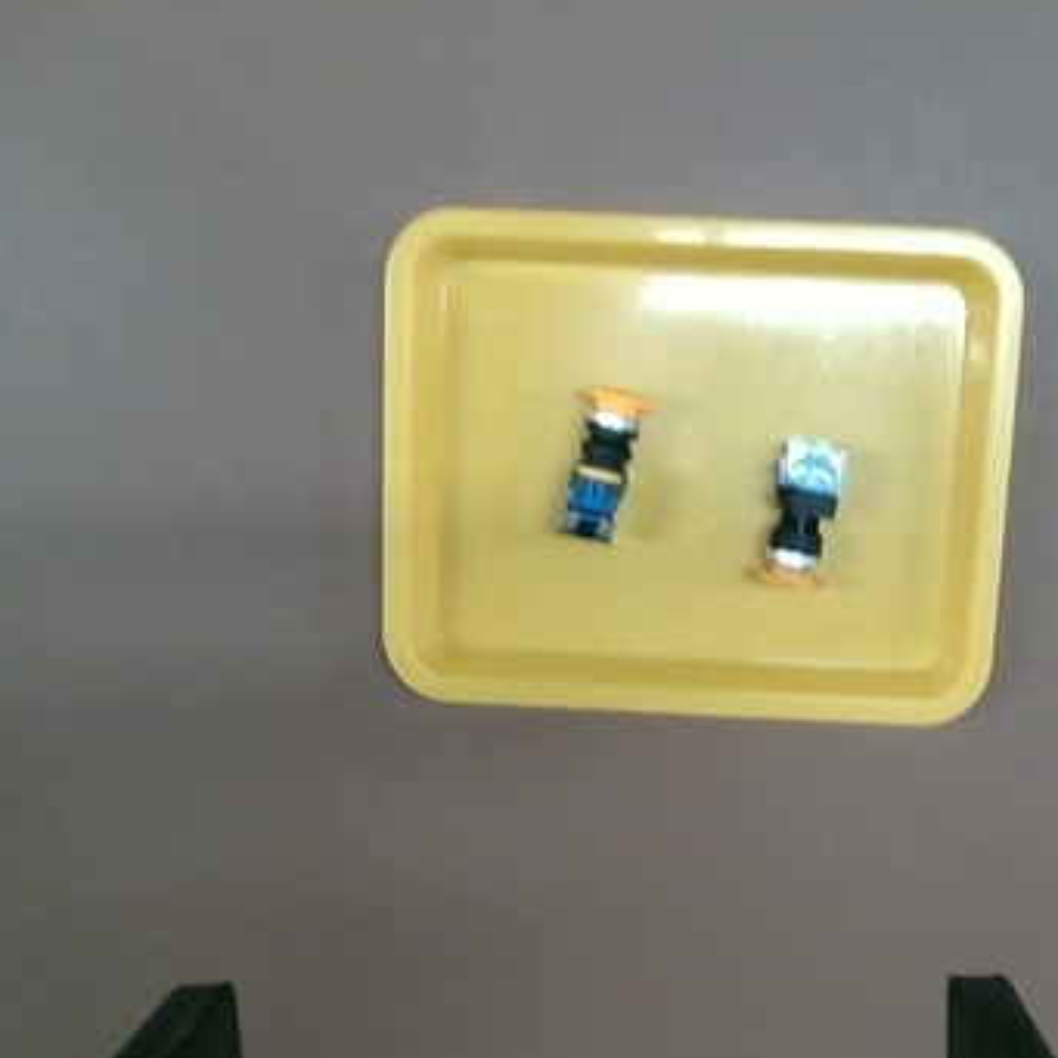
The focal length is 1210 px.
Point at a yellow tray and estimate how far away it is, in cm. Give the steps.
Position in the image: (864, 339)
Edges: (386, 452), (1006, 480)
Apparent size = √((1006 − 386)² + (480 − 452)²) = 621 px
Actual size ≈ 33.1 cm
Depth = focal length × actual size ÷ apparent size = 1210 × 33.1 ÷ 621 = 64.5 cm
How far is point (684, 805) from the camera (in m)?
0.697
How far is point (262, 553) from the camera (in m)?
0.683
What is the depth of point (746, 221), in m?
0.626
